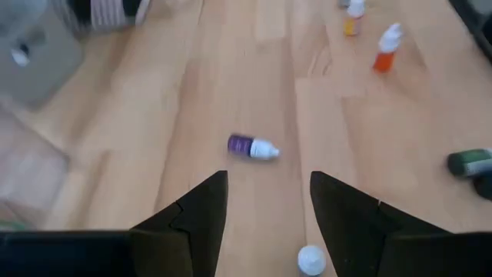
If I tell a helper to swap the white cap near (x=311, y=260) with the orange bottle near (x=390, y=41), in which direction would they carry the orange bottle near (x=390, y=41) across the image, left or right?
left
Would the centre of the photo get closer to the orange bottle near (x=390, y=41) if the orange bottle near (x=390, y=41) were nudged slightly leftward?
yes
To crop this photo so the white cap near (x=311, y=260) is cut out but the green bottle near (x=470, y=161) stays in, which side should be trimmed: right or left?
left
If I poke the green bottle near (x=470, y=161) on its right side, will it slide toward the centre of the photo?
yes
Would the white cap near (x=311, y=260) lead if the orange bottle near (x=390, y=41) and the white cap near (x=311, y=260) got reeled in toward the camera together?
yes
